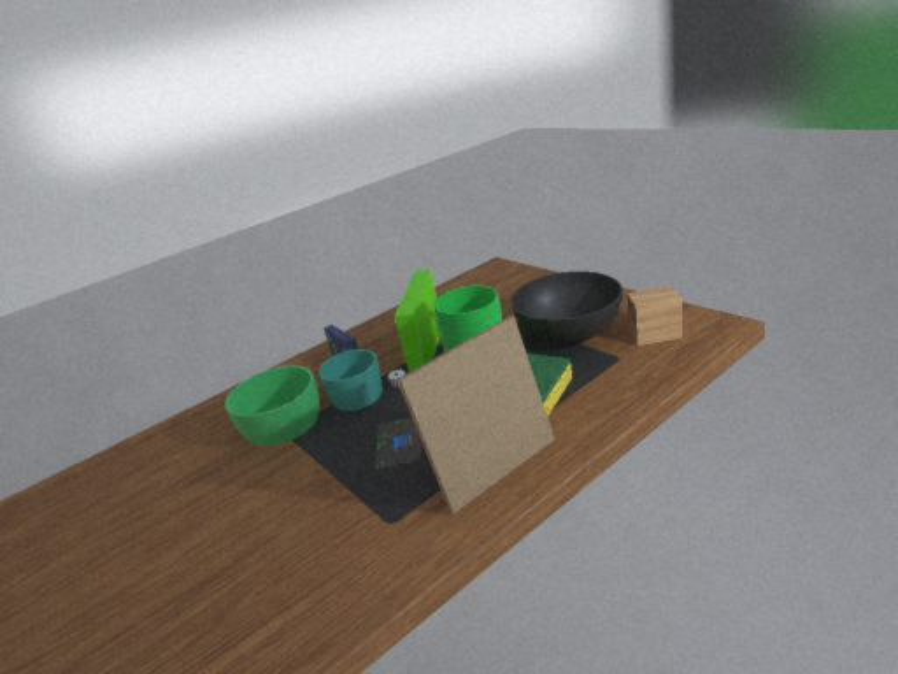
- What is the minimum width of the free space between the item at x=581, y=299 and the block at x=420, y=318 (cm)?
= 12
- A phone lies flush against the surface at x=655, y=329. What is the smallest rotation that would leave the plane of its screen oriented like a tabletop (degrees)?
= 90
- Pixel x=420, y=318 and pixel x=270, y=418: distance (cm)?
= 24
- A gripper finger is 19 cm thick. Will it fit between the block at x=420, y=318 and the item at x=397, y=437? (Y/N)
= N
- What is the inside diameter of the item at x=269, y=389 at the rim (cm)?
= 11
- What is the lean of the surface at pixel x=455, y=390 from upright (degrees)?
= 14
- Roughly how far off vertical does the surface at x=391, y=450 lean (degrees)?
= 90
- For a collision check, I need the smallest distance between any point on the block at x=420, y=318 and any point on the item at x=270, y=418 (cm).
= 13
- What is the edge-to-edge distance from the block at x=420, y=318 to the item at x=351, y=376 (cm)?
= 4
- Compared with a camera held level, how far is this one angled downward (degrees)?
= 27
